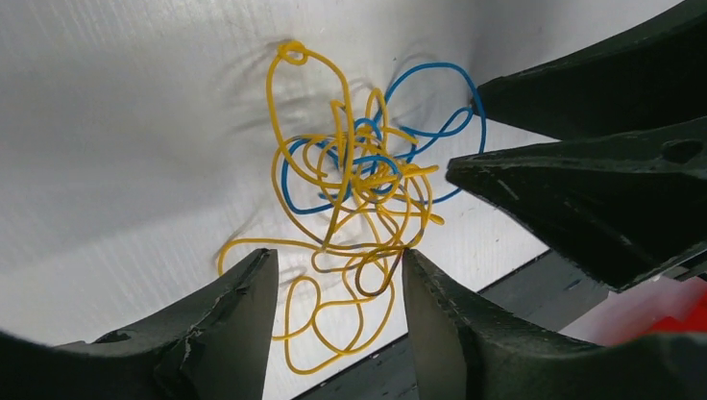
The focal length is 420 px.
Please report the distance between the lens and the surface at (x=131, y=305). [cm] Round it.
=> 17 centimetres
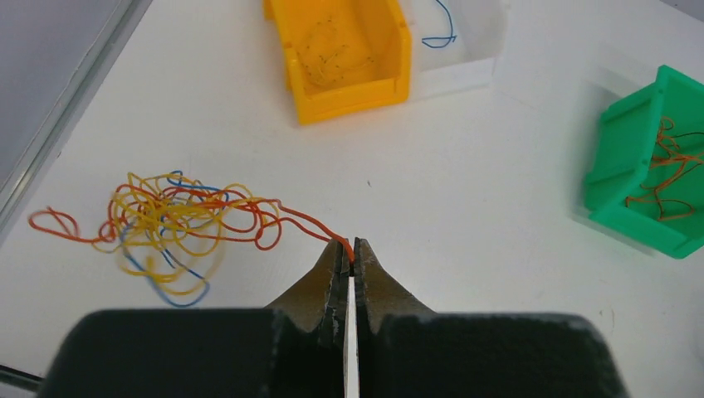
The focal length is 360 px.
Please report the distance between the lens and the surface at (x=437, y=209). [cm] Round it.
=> 39 centimetres
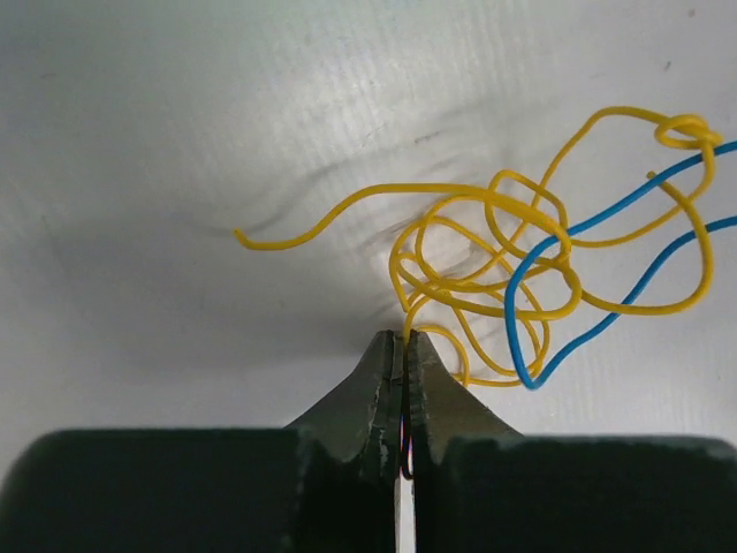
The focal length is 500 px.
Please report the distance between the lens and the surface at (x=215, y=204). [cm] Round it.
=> 12 centimetres
